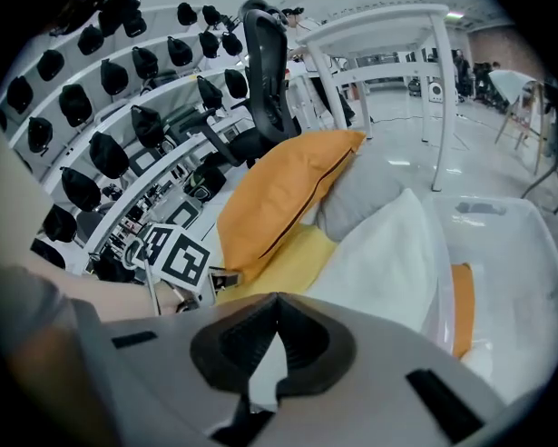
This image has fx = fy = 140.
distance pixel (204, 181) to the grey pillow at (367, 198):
1.130 meters
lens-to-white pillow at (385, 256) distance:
0.210 meters
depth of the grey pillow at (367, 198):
0.326 meters
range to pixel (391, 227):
0.234 meters
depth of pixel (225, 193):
1.056 meters
